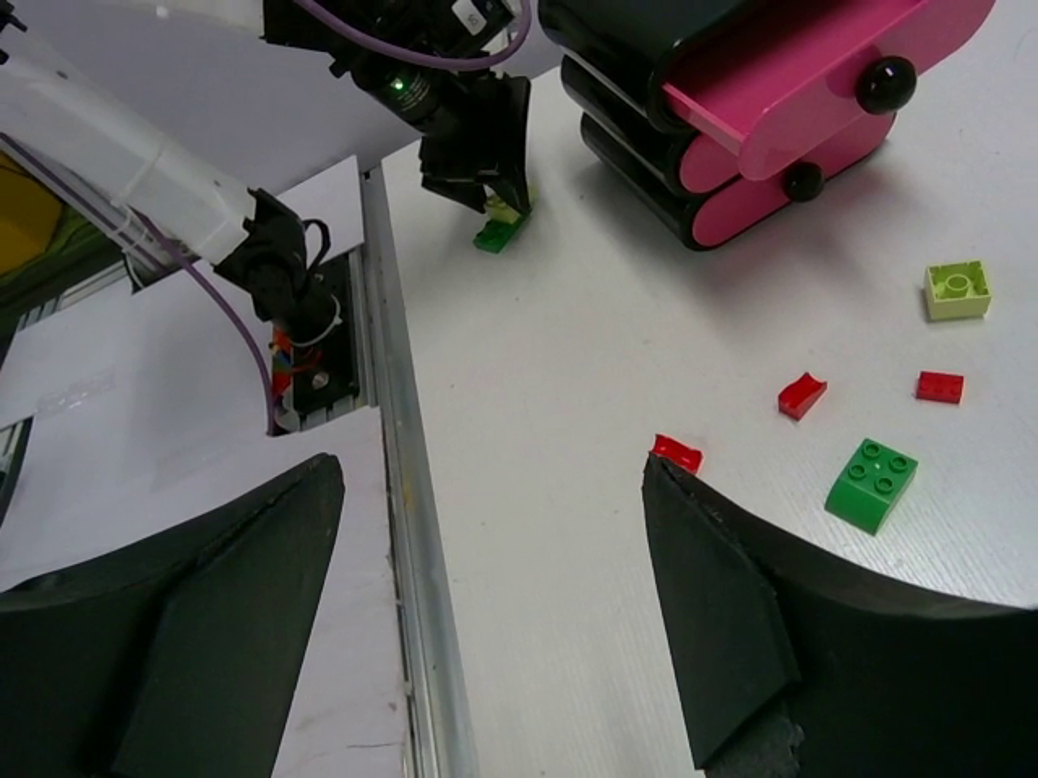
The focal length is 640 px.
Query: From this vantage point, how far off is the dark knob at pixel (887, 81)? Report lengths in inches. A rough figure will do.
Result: I'd estimate 14 inches.
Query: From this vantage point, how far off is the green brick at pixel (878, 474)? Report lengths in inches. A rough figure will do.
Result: I'd estimate 15 inches.
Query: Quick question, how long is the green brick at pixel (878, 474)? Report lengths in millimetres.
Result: About 48 millimetres.
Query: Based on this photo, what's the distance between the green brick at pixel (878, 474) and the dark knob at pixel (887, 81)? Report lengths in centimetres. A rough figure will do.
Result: Close to 22 centimetres.
